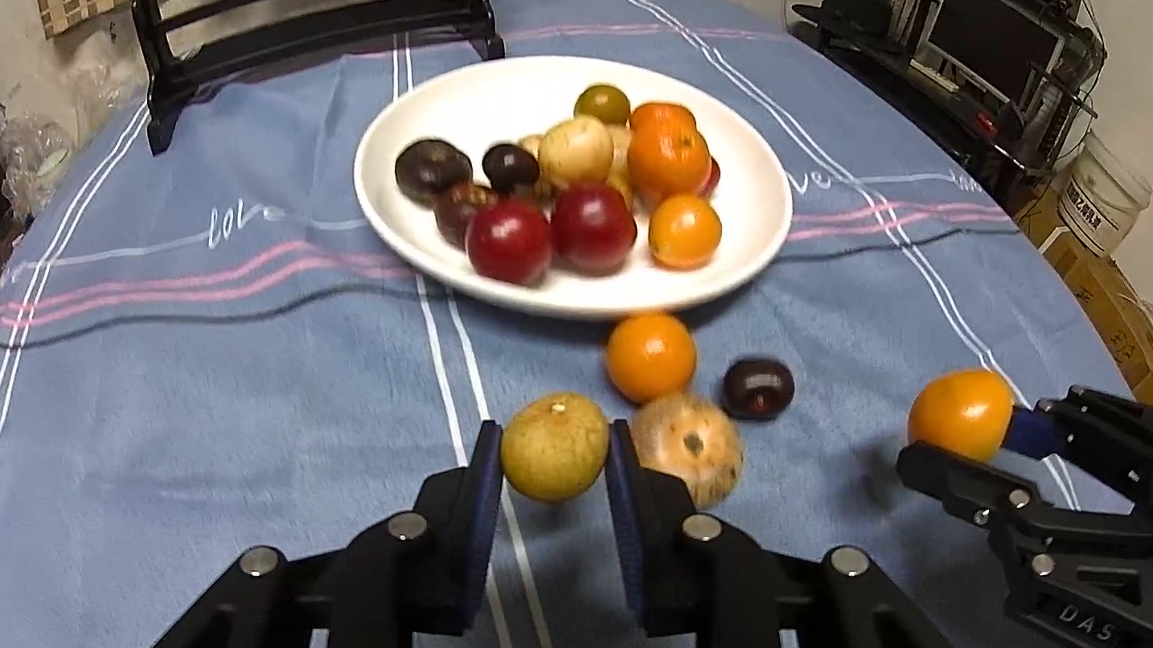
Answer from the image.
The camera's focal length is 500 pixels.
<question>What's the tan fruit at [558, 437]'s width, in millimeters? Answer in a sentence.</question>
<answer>The span of the tan fruit at [558, 437] from edge to edge is 25 millimeters.</answer>
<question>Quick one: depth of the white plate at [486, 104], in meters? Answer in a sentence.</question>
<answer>The z-distance from the camera to the white plate at [486, 104] is 0.334 meters.</answer>
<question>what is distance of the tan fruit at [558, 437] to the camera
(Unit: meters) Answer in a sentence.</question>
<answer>The z-distance from the camera to the tan fruit at [558, 437] is 0.107 meters.</answer>
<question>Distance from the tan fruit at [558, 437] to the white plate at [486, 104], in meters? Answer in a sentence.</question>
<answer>Measured point to point, the white plate at [486, 104] and the tan fruit at [558, 437] are 0.291 meters apart.</answer>
